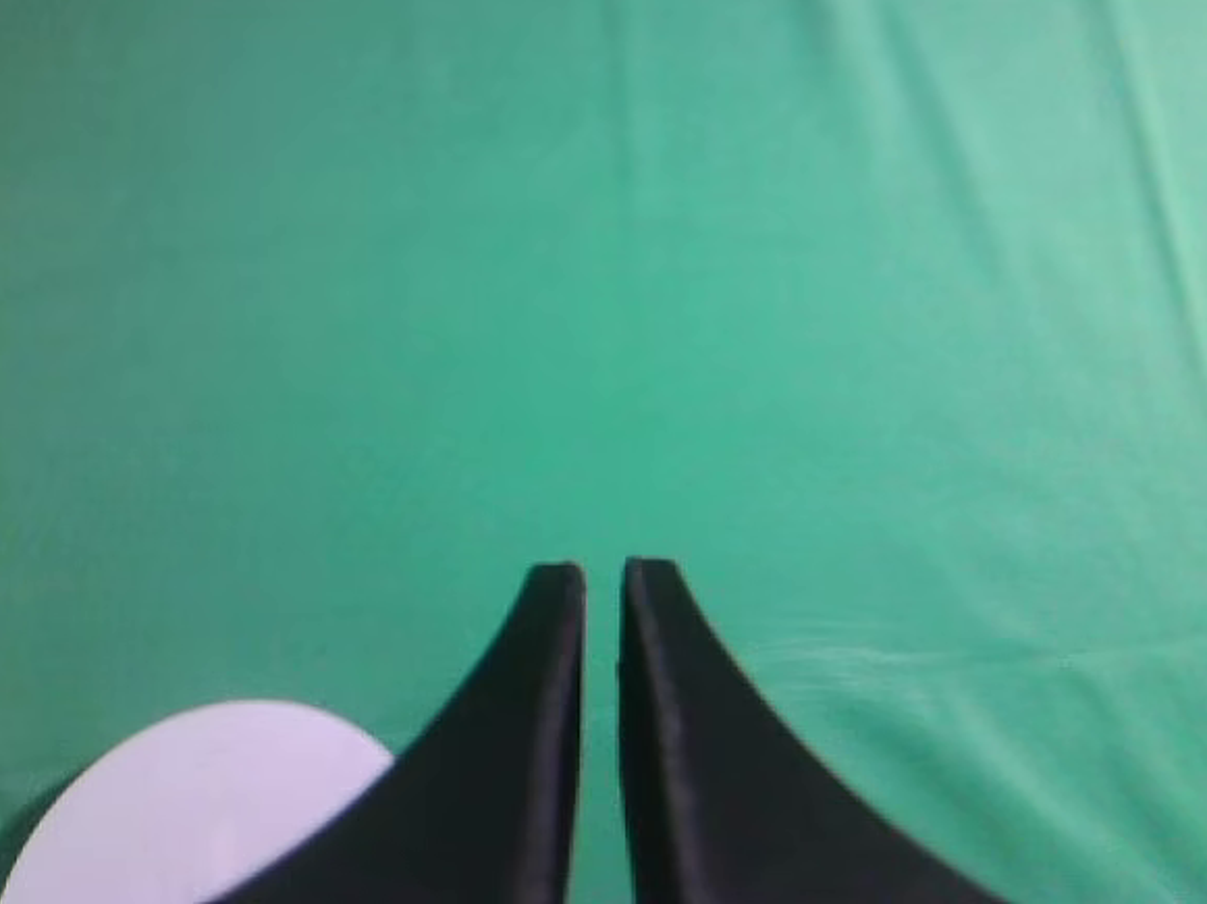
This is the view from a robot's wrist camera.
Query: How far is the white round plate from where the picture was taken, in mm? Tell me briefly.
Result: In this image, the depth of the white round plate is roughly 291 millimeters.
